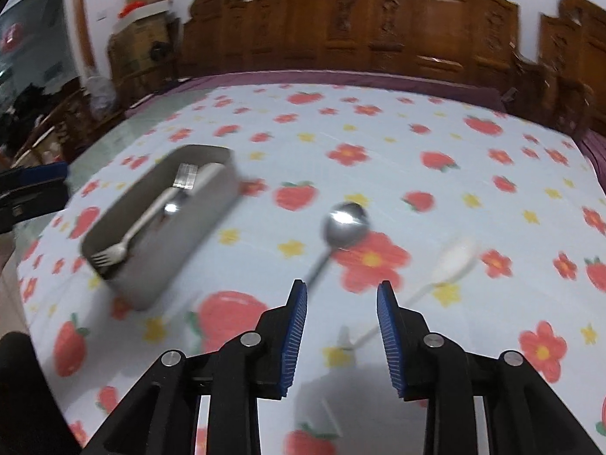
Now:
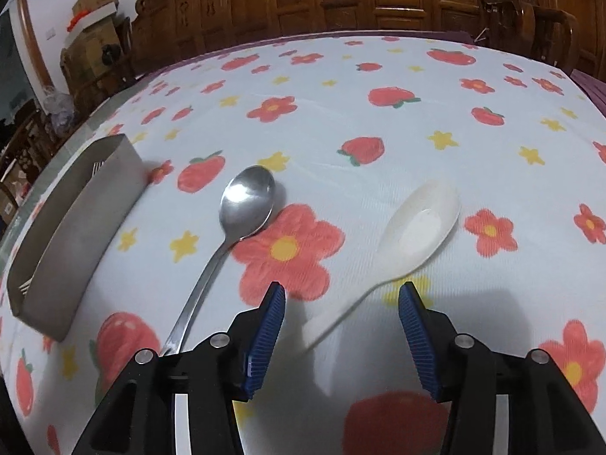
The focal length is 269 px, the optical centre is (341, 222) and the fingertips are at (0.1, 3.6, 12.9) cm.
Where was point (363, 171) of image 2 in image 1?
[420, 217]
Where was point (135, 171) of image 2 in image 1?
[234, 182]
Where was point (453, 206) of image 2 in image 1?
[475, 247]
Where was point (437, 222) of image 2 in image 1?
[465, 255]
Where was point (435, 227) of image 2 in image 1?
[464, 258]
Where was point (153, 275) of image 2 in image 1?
[263, 266]
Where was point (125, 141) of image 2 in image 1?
[232, 157]
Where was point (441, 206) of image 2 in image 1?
[468, 246]
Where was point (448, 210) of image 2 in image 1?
[472, 249]
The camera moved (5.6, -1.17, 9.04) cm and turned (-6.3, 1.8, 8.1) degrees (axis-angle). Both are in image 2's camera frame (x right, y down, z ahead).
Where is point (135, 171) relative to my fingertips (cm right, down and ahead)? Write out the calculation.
Same point in image 1: (234, 182)
Lens distortion: too large to triangulate
Depth by eye ≈ 19.8 cm
Right of the camera ≈ -19.8 cm
Down from the camera ≈ -4.9 cm
From the fingertips = (right, down, depth) − fingertips = (-19.8, -4.9, 19.8) − (0.1, 3.6, 12.9) = (-19.9, -8.5, 6.9) cm
Between the fingers? no
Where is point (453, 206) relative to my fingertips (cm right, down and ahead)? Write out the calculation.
Same point in image 1: (475, 247)
Lens distortion: too large to triangulate
Depth by eye ≈ 14.4 cm
Right of the camera ≈ 6.4 cm
Down from the camera ≈ -0.9 cm
From the fingertips = (right, down, depth) − fingertips = (6.4, -0.9, 14.4) − (0.1, 3.6, 12.9) = (6.3, -4.5, 1.5) cm
Between the fingers? no
